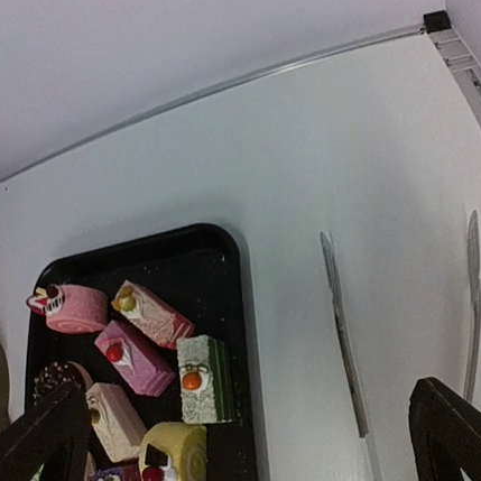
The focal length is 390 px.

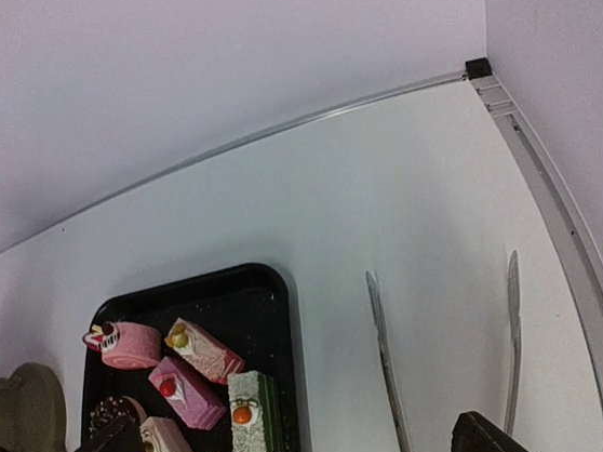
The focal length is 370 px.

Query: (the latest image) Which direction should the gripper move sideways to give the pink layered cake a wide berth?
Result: Right.
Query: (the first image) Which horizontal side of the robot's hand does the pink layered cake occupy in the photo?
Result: Left.
